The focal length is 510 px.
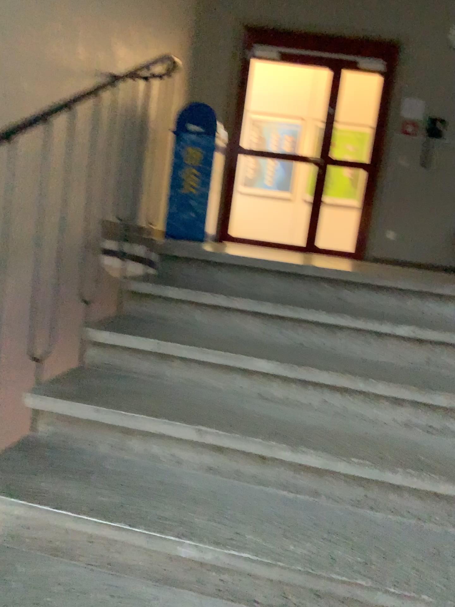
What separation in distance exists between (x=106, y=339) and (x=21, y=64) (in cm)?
117

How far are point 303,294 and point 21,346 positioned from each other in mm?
1257

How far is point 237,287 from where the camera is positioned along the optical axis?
7.58ft

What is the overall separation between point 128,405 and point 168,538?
1.68ft

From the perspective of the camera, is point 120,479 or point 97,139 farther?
point 97,139

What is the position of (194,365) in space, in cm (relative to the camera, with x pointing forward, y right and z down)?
(186, -12, 25)

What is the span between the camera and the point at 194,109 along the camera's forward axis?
4105 mm

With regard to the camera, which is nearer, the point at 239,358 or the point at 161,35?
the point at 239,358

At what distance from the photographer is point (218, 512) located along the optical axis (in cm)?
136

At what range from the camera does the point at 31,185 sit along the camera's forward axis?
7.33 feet

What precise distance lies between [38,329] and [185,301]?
71 cm

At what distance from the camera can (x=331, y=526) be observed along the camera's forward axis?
135 cm

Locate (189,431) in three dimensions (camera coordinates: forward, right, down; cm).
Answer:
(150, -11, 40)

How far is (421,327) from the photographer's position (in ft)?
6.96

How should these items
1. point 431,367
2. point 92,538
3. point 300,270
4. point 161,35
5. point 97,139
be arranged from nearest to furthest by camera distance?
1. point 92,538
2. point 431,367
3. point 300,270
4. point 97,139
5. point 161,35

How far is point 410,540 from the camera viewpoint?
1330 millimetres

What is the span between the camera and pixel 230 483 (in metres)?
1.50

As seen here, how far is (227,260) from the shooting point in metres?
2.47

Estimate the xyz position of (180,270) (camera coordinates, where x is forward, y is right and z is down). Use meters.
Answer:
(2.41, -0.22, -0.13)

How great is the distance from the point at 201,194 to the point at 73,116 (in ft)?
5.49

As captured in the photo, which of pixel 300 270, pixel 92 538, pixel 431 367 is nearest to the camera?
pixel 92 538

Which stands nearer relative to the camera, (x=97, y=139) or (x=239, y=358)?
(x=239, y=358)

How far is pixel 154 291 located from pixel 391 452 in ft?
3.76
